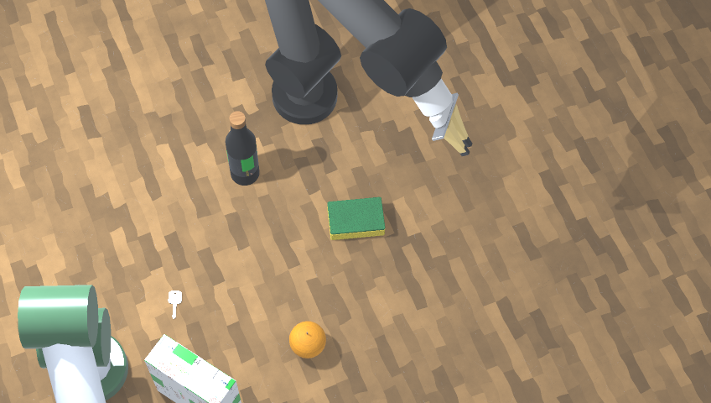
The 3D distance between the bottle at (241, 151) and the key at (174, 300) comes to 0.32 metres.
Measured across, the sponge at (355, 218) comes to 0.11 metres.
